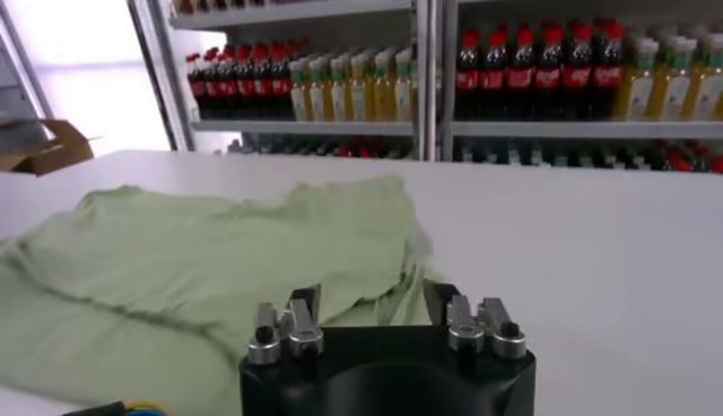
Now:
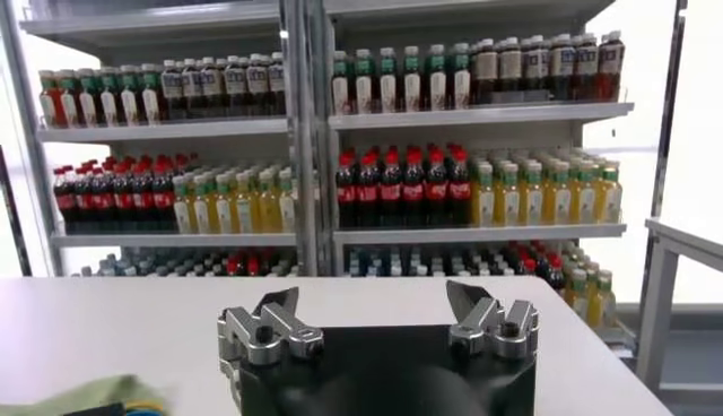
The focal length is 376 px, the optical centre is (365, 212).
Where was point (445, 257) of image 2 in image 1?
[571, 155]
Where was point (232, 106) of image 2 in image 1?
out of view
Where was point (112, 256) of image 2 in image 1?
[237, 141]
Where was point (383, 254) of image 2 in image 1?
[499, 149]
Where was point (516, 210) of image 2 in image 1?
[681, 102]
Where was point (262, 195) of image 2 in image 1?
[377, 81]
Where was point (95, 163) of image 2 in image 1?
[217, 50]
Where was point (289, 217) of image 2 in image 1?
[405, 105]
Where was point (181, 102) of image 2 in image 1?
out of view
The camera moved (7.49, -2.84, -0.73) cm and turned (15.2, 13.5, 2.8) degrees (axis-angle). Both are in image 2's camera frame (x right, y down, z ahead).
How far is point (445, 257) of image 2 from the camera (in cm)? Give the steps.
In image 1: (571, 155)
Lens distortion: small
Corrected for the turn = (571, 155) rotated by (-15.2, -13.5, -2.8) degrees = (466, 249)
Disparity in x = 466 - 445 = 21 px
Pixels from centre = 466 - 365 = 101 px
Depth = (focal length * move right - pixels from centre * move ahead) / disparity = (376 * 7.49 - 101 * (-0.73)) / 21 = (2816.24 - (-73.73)) / 21 = 2889.97 / 21 = 137.6 cm
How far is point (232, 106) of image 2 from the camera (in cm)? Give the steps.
In image 1: out of view, so can't triangulate
Estimated depth ~ 119.1 cm
